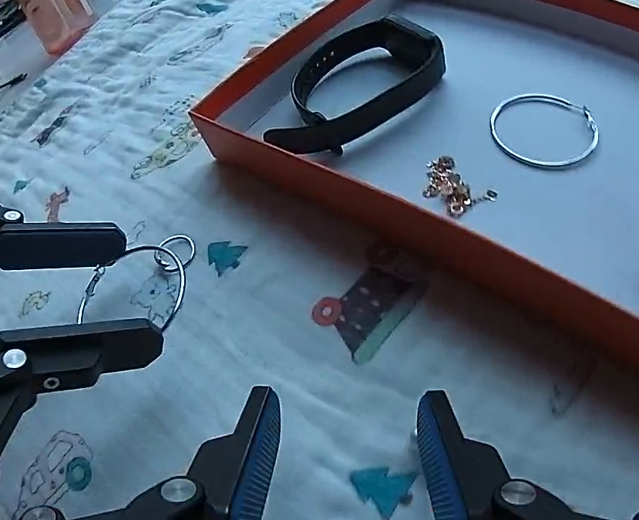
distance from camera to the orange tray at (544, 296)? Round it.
About 13cm.
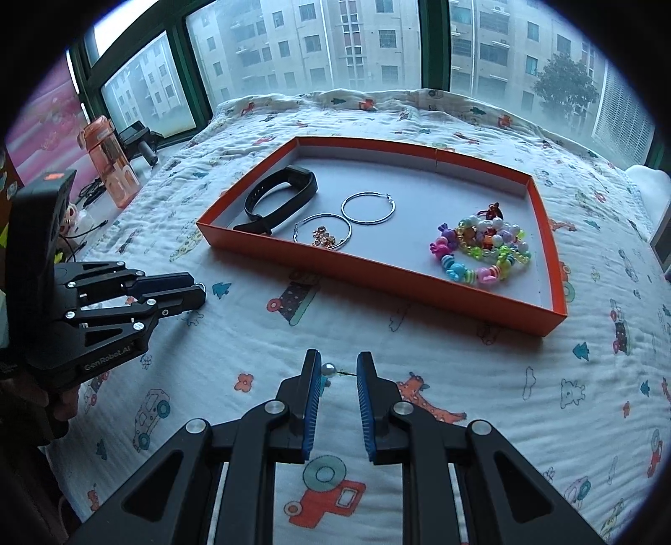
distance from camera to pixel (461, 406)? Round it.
About 12cm.
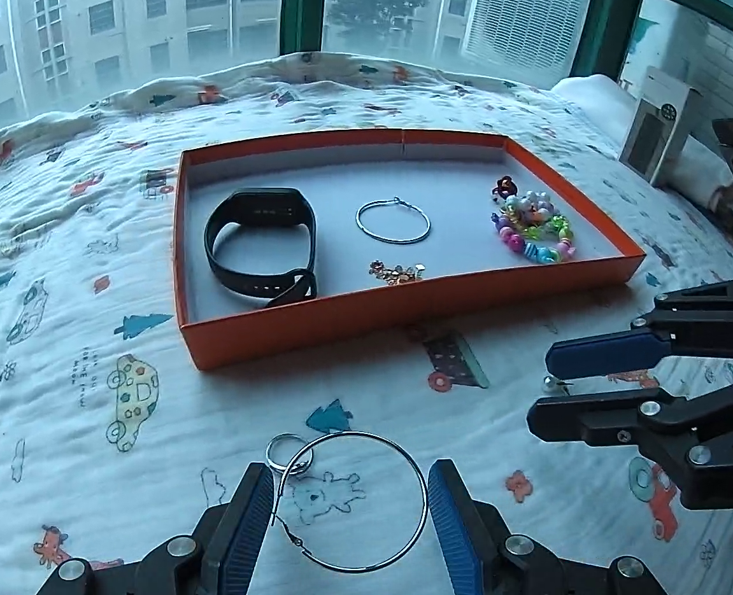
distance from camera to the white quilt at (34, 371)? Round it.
About 15cm.
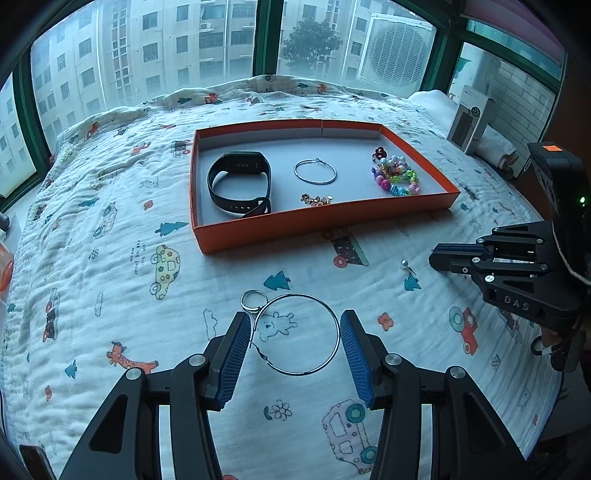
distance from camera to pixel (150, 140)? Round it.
About 28cm.
